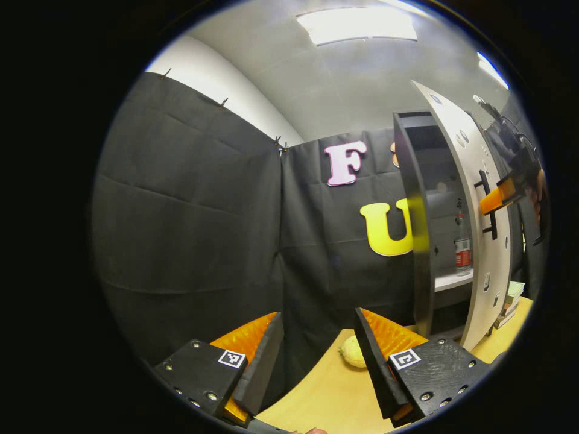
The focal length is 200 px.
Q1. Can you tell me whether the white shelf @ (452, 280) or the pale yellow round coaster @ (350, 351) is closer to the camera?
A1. the white shelf

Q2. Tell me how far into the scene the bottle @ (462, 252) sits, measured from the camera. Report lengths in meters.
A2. 0.434 m

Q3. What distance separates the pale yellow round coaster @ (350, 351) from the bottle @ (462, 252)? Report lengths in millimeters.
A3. 562 mm

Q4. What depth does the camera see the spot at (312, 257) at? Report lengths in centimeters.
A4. 105.3 cm

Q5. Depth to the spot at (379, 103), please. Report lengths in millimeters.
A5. 2070 mm

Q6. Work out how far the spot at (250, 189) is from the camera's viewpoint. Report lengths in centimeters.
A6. 119.9 cm

